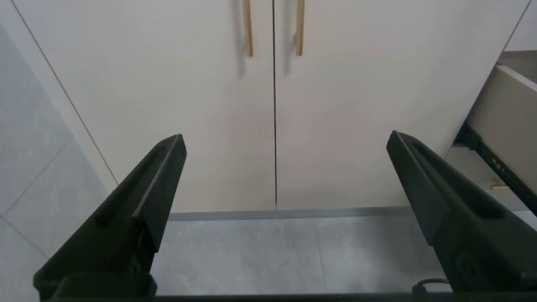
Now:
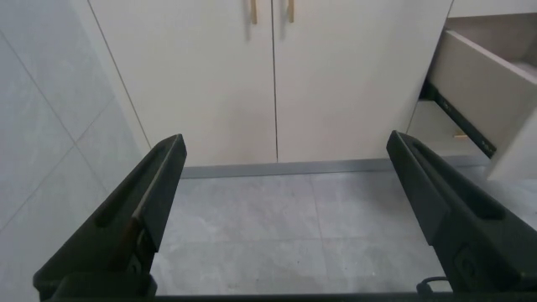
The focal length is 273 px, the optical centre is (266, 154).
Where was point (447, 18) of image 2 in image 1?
[503, 52]
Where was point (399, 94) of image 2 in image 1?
[430, 139]
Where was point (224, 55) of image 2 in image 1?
[209, 92]
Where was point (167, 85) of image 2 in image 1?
[137, 126]
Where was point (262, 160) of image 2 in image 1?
[257, 207]
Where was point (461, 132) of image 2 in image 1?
[501, 183]
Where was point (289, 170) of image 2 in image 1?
[289, 212]
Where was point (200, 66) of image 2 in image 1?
[179, 104]
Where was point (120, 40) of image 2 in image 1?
[71, 71]
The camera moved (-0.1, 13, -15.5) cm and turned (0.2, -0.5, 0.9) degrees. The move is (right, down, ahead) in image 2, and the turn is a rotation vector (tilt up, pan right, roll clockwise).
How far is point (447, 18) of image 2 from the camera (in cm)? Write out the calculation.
Match in image 1: (503, 52)
Lens distortion: too large to triangulate
Estimated depth: about 63.3 cm
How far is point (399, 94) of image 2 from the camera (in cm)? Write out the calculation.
Match in image 1: (430, 139)
Lens distortion: small
Without the rotation = (430, 139) rotated by (-0.2, 0.5, -0.9) degrees = (433, 137)
Disparity in y = 137 - 94 = 43 px
Pixels from centre = 137 - 154 = -17 px
Depth = (focal length * move down - pixels from centre * move ahead) / disparity = (273 * 13 - (-17) * (-15.5)) / 43 = (3549 - 263.5) / 43 = 3285.5 / 43 = 76.4 cm
